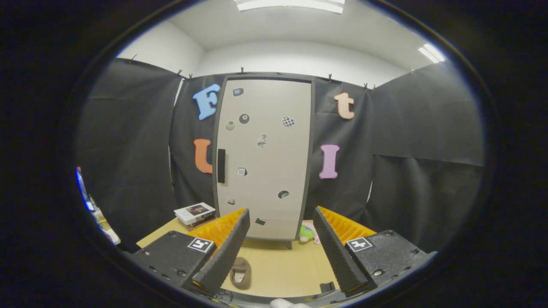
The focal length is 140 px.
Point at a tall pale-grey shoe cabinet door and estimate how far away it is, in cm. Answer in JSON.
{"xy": [263, 158], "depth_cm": 45.4}
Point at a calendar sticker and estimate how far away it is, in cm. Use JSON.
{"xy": [242, 171], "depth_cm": 45.7}
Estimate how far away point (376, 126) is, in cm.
92.6
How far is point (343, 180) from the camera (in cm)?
105.1
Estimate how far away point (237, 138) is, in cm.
44.9
